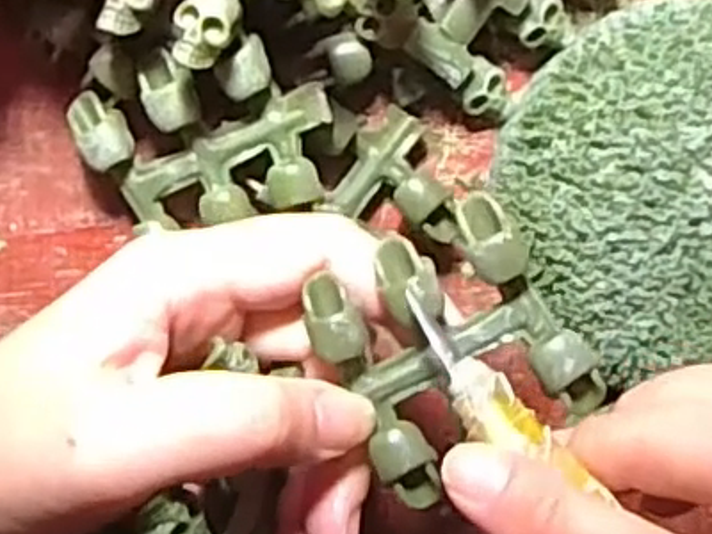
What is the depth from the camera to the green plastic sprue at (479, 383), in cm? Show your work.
Opposite edges: (400, 240), (608, 501)
True span across the view ≈ 7.5 cm
Span in pixels = √((608 - 400)² + (501 - 240)²) = 334 px
Focal length ≈ 1010 px
Distance = focal length · true span / span in pixels = 1010 · 7.5 / 334 = 22.7 cm
